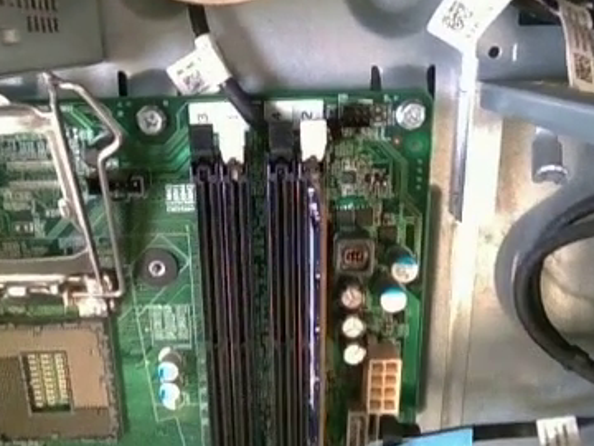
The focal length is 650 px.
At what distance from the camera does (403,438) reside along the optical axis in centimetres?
19.6

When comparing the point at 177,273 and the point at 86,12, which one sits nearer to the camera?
the point at 86,12

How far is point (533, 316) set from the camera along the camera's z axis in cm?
21.3

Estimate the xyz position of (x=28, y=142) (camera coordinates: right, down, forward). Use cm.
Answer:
(-7.5, -2.2, 18.2)

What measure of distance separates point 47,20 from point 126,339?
0.327ft

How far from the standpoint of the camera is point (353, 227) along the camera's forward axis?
19.3 centimetres

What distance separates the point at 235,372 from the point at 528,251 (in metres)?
0.100

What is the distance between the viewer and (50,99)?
16.2 centimetres

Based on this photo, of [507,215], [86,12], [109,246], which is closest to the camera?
[86,12]

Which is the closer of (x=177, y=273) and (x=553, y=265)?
(x=177, y=273)

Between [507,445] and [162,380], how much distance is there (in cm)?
12.8

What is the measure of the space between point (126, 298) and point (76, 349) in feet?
0.075

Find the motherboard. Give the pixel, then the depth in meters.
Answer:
(32, 283), 0.185 meters

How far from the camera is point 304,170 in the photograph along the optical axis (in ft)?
0.581

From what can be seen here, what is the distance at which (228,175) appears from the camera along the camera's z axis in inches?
6.97

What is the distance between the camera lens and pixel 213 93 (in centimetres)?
18.2

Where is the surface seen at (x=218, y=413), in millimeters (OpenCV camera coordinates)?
(-25, 60, 202)

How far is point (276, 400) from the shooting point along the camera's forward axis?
0.202 meters

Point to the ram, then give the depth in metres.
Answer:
[314, 347], 0.194 metres
